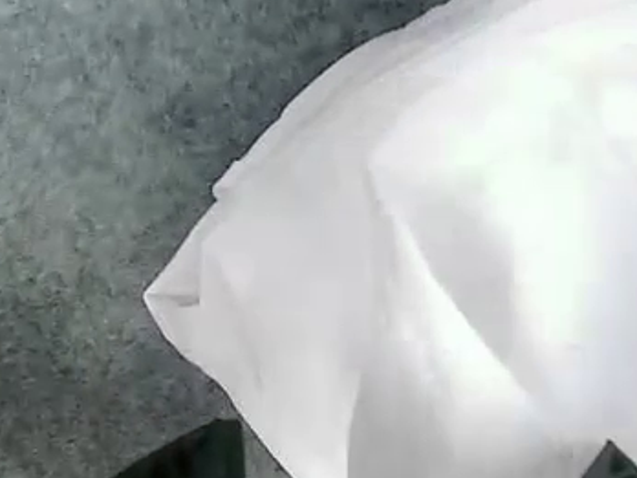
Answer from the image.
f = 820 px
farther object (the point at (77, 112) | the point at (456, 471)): point at (77, 112)
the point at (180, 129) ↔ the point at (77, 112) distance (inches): 1
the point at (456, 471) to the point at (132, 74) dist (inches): 4
